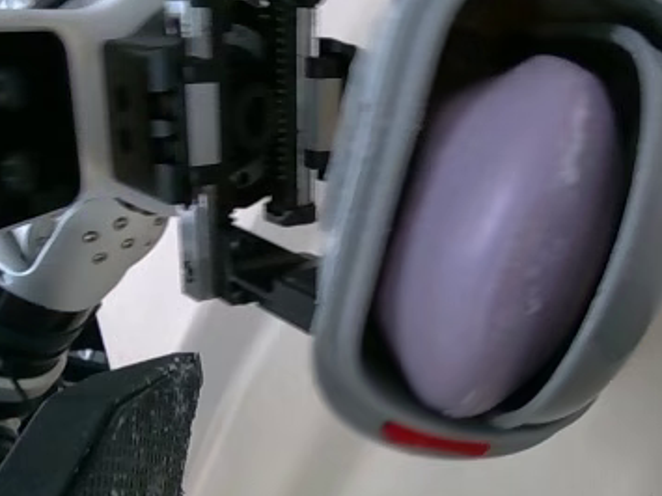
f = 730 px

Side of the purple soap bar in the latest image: right.
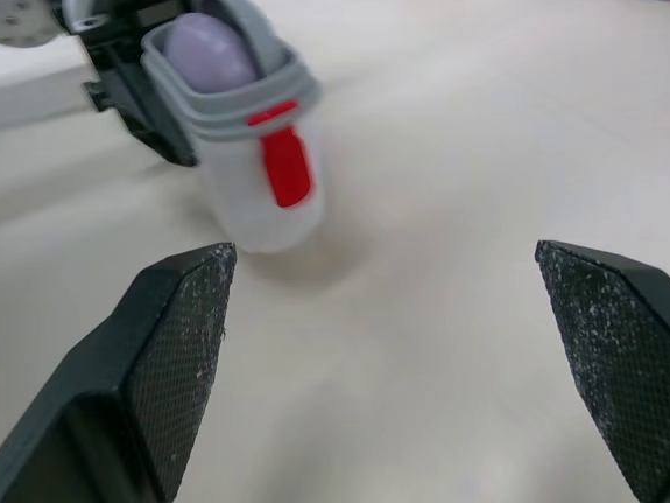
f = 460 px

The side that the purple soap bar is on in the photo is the left.
